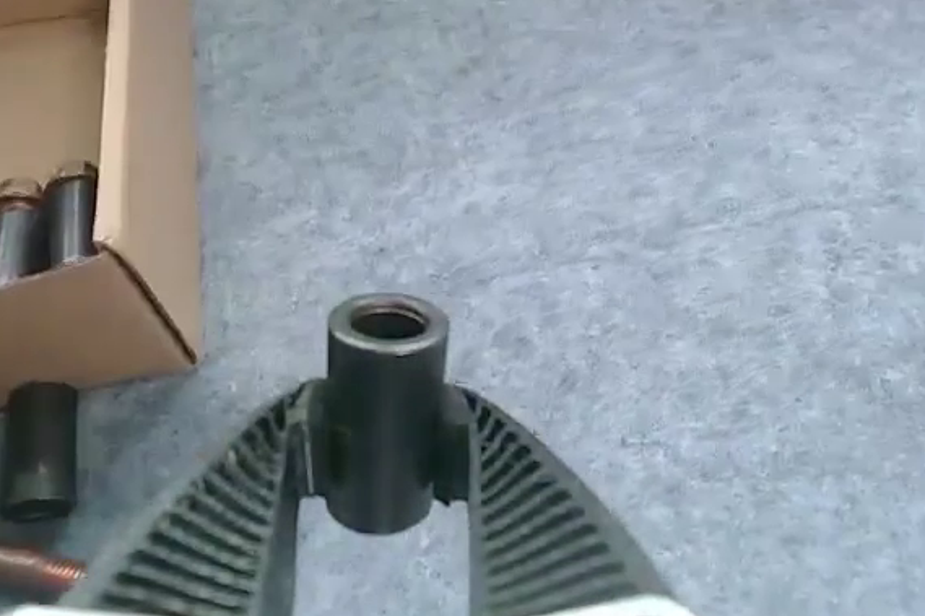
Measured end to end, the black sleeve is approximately four centimetres.
